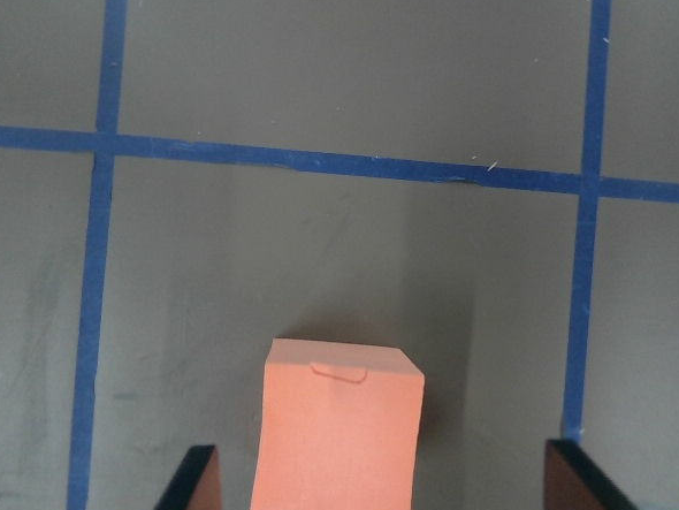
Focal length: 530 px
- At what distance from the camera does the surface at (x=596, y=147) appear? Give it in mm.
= 261
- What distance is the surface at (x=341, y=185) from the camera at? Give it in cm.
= 25.7
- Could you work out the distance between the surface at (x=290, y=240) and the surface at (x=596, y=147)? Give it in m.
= 0.156
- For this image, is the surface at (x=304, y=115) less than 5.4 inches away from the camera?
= no
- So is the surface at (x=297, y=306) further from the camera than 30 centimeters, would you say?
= no
